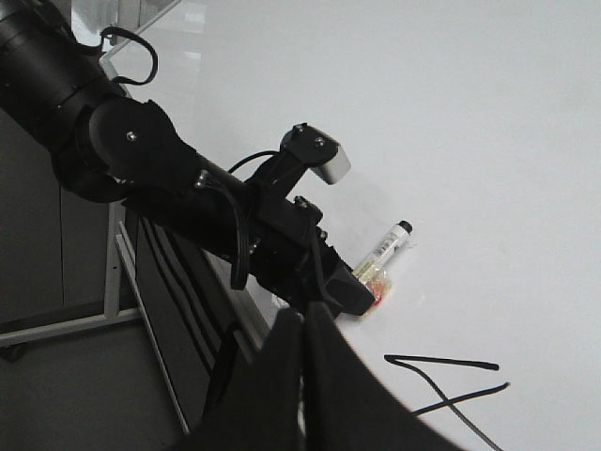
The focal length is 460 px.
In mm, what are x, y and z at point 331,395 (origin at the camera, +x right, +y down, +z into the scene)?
(4, 29, 74)

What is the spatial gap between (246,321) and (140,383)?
0.984 m

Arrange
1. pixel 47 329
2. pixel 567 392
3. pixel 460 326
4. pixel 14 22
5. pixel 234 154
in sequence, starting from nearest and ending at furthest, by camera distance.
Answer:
pixel 14 22, pixel 567 392, pixel 460 326, pixel 234 154, pixel 47 329

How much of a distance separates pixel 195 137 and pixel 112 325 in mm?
981

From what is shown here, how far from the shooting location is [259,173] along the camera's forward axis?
1.083ft

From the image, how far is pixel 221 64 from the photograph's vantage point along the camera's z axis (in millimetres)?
685

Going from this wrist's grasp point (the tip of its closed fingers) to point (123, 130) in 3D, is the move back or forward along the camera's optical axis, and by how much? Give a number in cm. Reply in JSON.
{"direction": "forward", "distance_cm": 15.1}

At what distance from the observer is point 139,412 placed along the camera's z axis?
3.997 ft

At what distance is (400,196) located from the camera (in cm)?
44.1

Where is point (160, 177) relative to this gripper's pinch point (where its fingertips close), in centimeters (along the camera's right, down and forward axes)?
(-8.9, -5.5, 16.4)

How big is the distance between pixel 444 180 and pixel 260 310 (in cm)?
21.2

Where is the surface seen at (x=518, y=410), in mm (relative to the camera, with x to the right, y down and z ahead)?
(146, 132, 316)

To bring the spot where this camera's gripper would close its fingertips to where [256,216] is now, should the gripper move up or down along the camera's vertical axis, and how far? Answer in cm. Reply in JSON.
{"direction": "up", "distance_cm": 3.1}

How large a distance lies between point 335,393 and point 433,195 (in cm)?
37.4

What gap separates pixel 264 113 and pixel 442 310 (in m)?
0.340

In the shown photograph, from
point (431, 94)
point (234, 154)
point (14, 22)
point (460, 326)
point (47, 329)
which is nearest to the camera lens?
point (14, 22)

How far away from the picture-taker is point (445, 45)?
0.514m

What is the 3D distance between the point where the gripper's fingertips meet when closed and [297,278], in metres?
0.214

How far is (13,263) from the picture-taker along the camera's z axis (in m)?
1.103

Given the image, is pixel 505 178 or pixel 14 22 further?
pixel 505 178

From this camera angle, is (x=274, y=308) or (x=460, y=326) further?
(x=274, y=308)

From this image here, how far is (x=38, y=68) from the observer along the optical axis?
0.821ft

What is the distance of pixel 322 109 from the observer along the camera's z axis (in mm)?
546

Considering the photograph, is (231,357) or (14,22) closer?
(14,22)

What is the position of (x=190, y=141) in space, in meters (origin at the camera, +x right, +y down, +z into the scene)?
(-0.155, -0.101, 0.623)

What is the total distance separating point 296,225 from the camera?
1.069ft

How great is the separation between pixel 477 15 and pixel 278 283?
388mm
